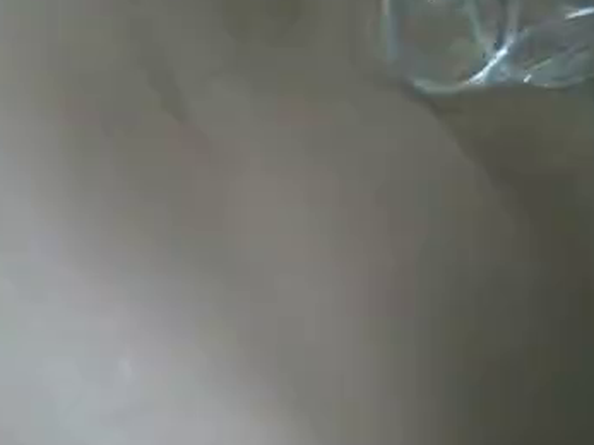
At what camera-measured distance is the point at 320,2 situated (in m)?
0.423

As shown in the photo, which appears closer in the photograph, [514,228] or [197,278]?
[197,278]

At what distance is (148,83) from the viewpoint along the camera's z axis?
39.9 centimetres

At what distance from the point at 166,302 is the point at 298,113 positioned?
0.472 ft

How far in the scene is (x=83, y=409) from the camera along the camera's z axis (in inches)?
16.01

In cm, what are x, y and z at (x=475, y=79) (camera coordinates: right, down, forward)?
(11.3, -9.1, 45.5)

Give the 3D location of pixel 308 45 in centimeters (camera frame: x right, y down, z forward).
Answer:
(0.6, -10.7, 42.4)

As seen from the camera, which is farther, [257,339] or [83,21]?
[257,339]

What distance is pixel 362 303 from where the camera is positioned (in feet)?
1.478

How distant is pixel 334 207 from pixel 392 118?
0.221 feet

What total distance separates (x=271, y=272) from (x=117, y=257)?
9.9 centimetres

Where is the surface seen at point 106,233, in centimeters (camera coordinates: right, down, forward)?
(-11.7, 0.7, 40.0)

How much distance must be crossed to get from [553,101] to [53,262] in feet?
1.125

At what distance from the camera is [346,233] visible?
44.2cm

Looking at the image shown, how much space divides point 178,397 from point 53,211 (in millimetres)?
144

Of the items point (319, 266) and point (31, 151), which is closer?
point (31, 151)

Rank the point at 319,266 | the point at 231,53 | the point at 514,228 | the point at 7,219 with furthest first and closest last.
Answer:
the point at 514,228, the point at 319,266, the point at 231,53, the point at 7,219

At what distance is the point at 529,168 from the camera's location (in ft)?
1.553

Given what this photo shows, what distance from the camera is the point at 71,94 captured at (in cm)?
38.7

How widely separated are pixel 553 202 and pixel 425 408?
16.8 centimetres

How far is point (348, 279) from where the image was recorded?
0.446m

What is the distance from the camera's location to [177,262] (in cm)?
41.4

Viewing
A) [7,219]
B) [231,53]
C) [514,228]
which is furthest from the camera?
[514,228]
